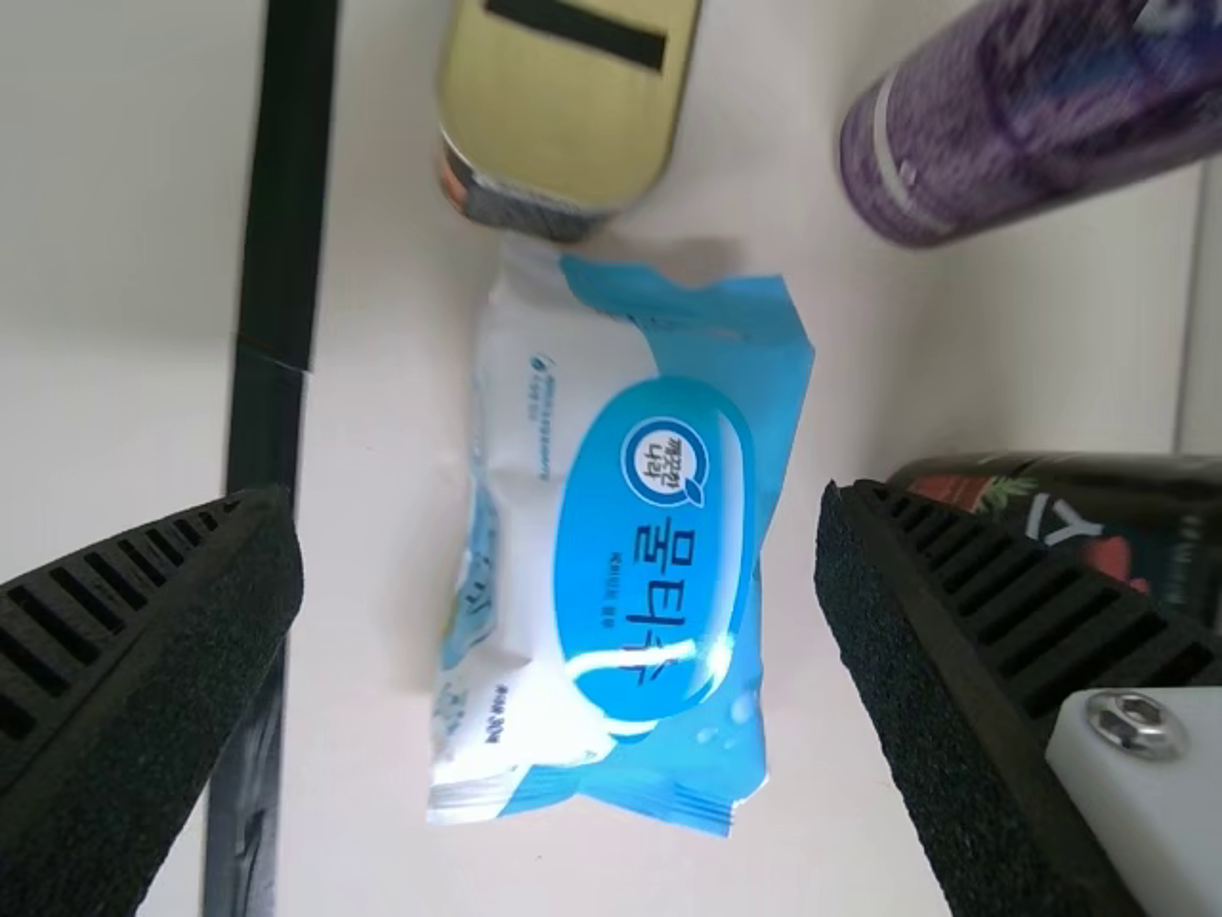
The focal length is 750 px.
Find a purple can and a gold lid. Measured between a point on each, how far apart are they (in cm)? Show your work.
Purple can: pixel (1045, 104), depth ≈ 16.6 cm
Gold lid: pixel (558, 104), depth ≈ 16.9 cm
Difference in the image plane ≈ 10.9 cm
Depth difference = 16.9 - 16.6 = 0.3 cm
Straight-line distance = √(difference in the image plane² + depth difference²) = √(10.9² + 0.3²) = 10.9 cm
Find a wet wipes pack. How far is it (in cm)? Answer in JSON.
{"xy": [638, 400], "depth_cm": 16.2}
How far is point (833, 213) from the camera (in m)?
0.240
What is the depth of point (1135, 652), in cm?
7.4
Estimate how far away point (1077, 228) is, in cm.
26.5
